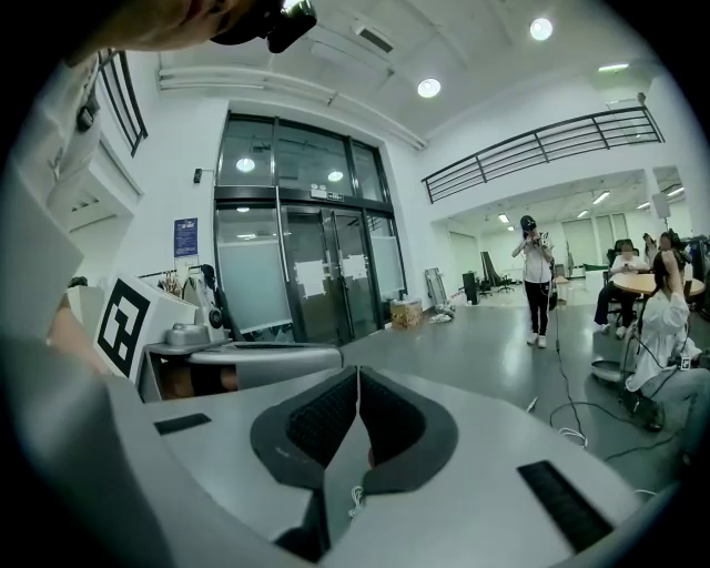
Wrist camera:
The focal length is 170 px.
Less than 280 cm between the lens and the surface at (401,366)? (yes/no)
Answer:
yes
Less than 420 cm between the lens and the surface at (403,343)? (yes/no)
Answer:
yes
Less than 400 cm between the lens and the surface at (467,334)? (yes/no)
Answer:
yes
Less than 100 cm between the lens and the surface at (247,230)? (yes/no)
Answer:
no
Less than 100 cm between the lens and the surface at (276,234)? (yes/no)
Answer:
no
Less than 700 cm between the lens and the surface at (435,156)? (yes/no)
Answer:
yes
